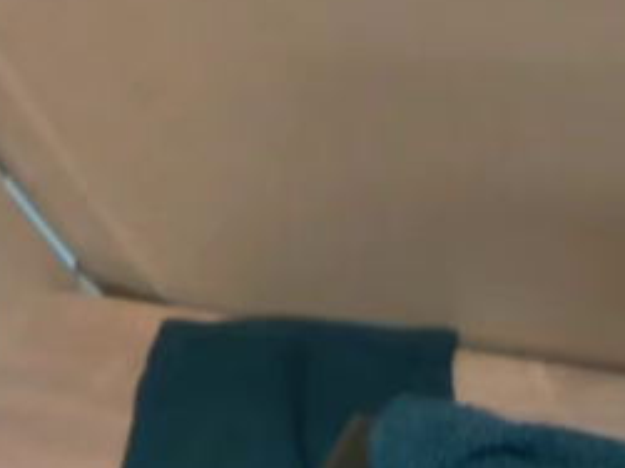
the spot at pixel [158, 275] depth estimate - 78.6 cm
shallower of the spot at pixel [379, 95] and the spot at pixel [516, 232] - the spot at pixel [379, 95]
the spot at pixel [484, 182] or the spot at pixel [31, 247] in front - the spot at pixel [484, 182]
